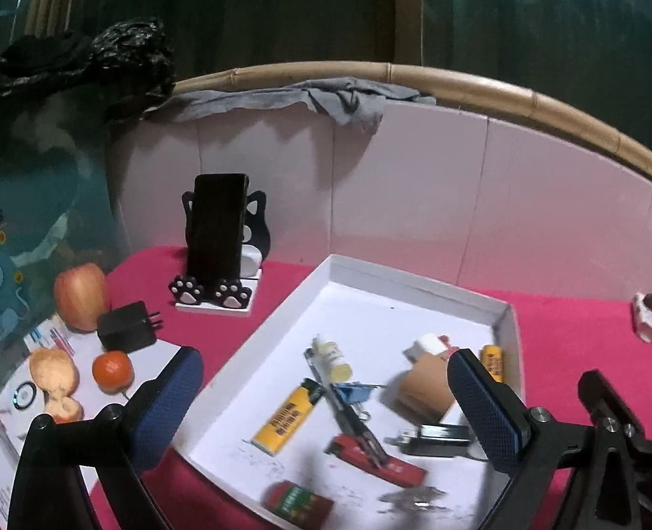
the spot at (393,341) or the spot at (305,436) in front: the spot at (305,436)
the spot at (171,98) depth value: 32 cm
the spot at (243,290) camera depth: 32 cm
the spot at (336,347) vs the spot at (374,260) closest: the spot at (336,347)
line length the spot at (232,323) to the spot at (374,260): 21 cm
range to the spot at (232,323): 32 cm
